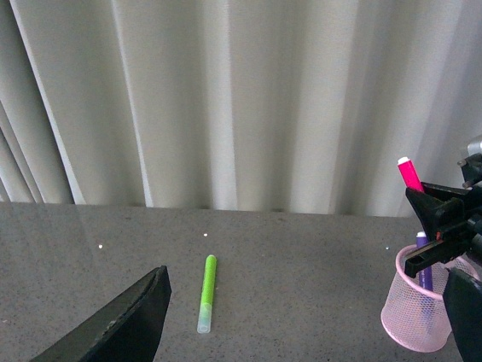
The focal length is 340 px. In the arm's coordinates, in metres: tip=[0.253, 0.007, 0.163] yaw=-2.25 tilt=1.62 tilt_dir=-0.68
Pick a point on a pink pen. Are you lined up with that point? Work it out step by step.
Pink pen: at (406, 168)
Spot straight below the gripper: below the picture
Gap right in the picture: about 0.113 m
Gap up in the picture: about 0.207 m
Picture right, in the arm's axes = (cos(yaw), sin(yaw)) = (cos(-2.25), sin(-2.25)) = (-0.628, -0.778)
Picture up, in the arm's axes = (-sin(yaw), cos(yaw)) = (0.778, -0.628)
Move = gap right * picture right + gap up * picture up = 0.113 * (-0.628, -0.778) + 0.207 * (0.778, -0.628) = (0.090, -0.218) m
New position = tip + move = (0.253, 0.007) + (0.090, -0.218) = (0.343, -0.211) m
Length of the move = sqrt(0.090^2 + (-0.218)^2) = 0.236 m
Lined up (within 0.02 m)? 0.236 >= 0.02, so no
